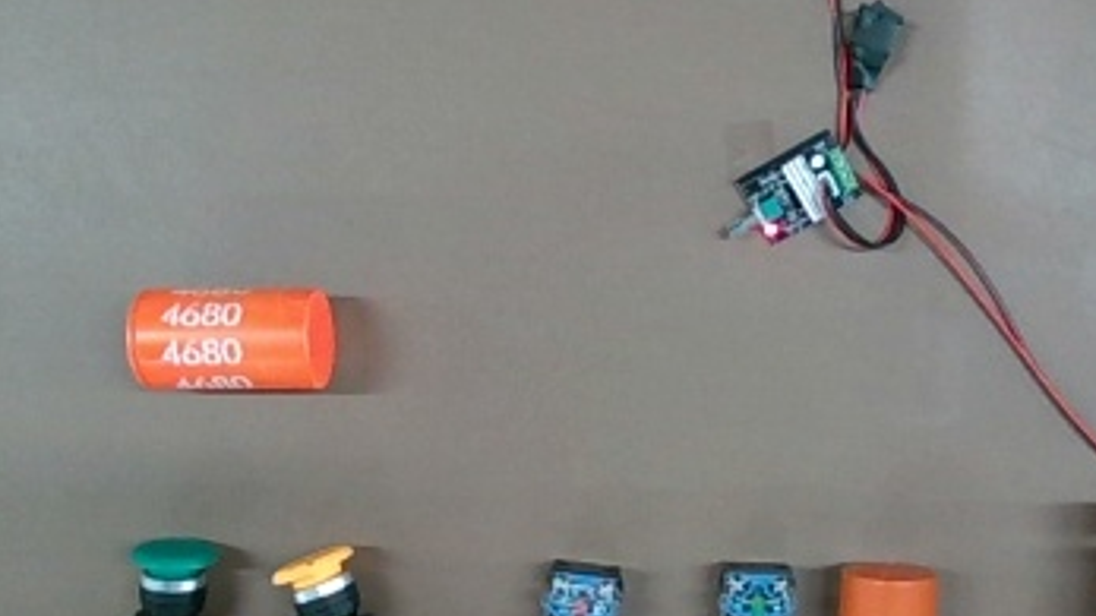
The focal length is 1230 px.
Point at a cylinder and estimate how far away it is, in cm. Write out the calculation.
Pixel: (194, 339)
Edges: (127, 339), (333, 339)
Size in pixels = 333 - 127 = 206 px
Real size ≈ 8.9 cm
Depth = focal length · real size / size in pixels = 1230 · 8.9 / 206 = 53.1 cm
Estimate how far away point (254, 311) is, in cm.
54.5
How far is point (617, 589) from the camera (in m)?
0.577
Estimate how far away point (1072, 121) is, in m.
0.576
